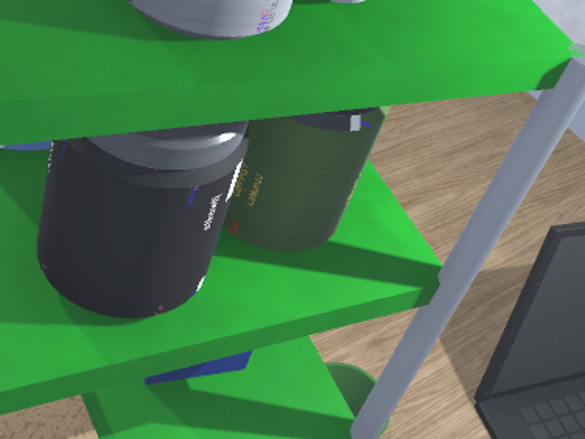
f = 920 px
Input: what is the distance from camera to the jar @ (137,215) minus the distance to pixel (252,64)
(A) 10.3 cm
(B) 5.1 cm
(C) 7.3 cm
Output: B
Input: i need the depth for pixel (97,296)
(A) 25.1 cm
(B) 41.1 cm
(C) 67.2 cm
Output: B
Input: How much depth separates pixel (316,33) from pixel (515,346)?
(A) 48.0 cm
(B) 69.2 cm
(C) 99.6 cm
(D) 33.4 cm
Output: A
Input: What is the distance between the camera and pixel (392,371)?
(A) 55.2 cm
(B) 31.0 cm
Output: A
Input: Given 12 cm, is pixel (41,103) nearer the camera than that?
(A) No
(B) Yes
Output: A
